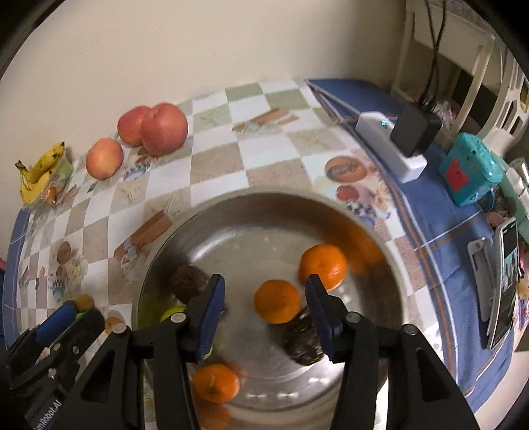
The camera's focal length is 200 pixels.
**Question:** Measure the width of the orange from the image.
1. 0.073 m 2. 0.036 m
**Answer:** 2

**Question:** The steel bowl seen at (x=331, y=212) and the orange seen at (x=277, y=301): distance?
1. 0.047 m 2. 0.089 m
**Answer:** 2

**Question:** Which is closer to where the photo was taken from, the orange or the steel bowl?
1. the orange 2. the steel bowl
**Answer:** 1

